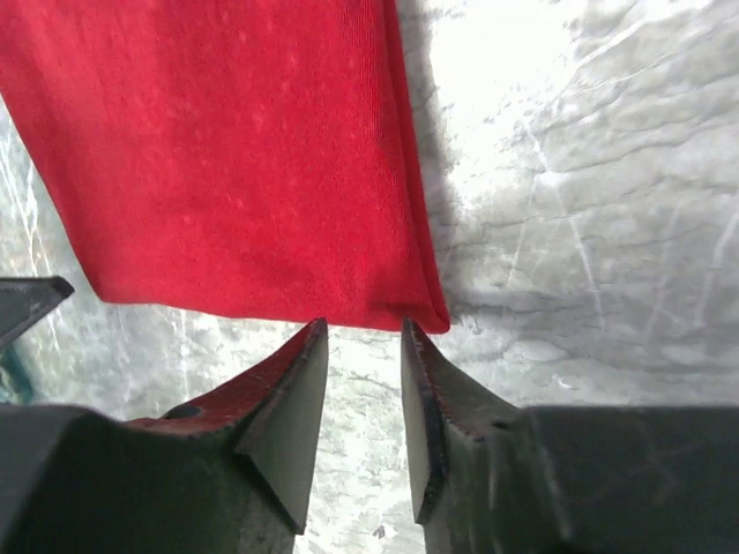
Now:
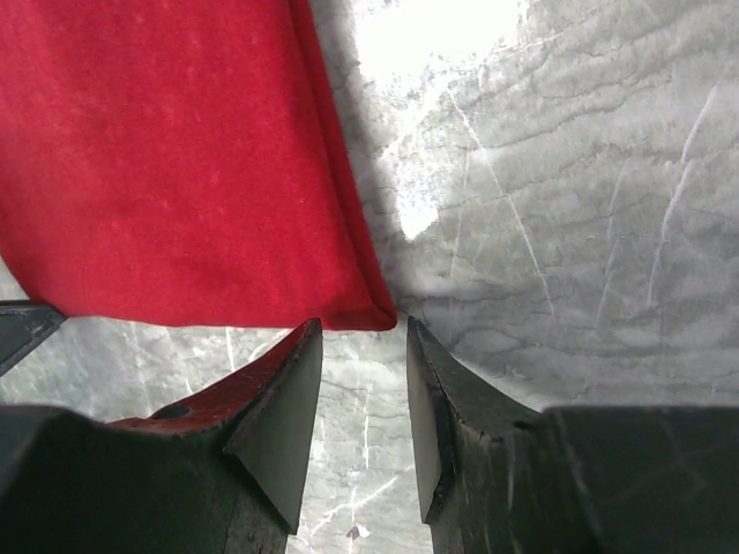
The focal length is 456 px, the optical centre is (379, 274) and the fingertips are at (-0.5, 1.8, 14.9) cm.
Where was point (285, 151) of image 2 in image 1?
[367, 162]
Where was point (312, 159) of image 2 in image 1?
[392, 171]
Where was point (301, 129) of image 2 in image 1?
[386, 144]
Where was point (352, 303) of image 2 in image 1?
[412, 306]
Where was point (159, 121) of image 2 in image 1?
[247, 128]
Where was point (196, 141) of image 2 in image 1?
[280, 148]
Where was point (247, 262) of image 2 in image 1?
[313, 261]
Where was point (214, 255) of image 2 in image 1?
[281, 253]
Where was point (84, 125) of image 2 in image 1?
[176, 127]
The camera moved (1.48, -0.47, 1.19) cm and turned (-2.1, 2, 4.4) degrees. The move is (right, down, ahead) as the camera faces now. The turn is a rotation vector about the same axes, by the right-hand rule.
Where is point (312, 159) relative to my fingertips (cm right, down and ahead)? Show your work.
Match in image 1: (392, 171)
Lens distortion: small
Without the rotation = (392, 171) rotated by (2.1, -2, -4.4) degrees = (367, 153)
Parallax in x = 367 − 312 = 55 px
Pixels from centre = 367 − 379 = -12 px
Depth = (focal length × move right − pixels from centre × move ahead) / parallax = (456 × 1.48 − (-12) × 1.19) / 55 = (674.88 − (-14.28)) / 55 = 689.16 / 55 = 12.5 cm
Right of the camera = (x − centre x) × depth / focal length = (312 − 379) × 12.5 / 456 = -1.8 cm
Down from the camera = (y − centre y) × depth / focal length = (159 − 274) × 12.5 / 456 = -3.2 cm
Offset = (right, down, depth) − fingertips = (-1.8, -3.2, 12.5) − (-0.5, 1.8, 14.9) = (-1.3, -5.0, -2.4) cm
If I closed now, would that point be between the fingertips? no
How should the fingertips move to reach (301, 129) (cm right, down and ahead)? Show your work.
Match in image 1: (386, 144)
Lens distortion: small
Without the rotation = (386, 144) rotated by (2.1, -2, -4.4) degrees = (359, 126)
Parallax in x = 359 − 301 = 58 px
Pixels from centre = 359 − 379 = -20 px
Depth = (focal length × move right − pixels from centre × move ahead) / parallax = (456 × 1.48 − (-20) × 1.19) / 58 = (674.88 − (-23.8)) / 58 = 698.68 / 58 = 12.0 cm
Right of the camera = (x − centre x) × depth / focal length = (301 − 379) × 12.0 / 456 = -2.1 cm
Down from the camera = (y − centre y) × depth / focal length = (129 − 274) × 12.0 / 456 = -3.8 cm
Offset = (right, down, depth) − fingertips = (-2.1, -3.8, 12.0) − (-0.5, 1.8, 14.9) = (-1.6, -5.6, -2.9) cm
If I closed now, would that point be between the fingertips? no
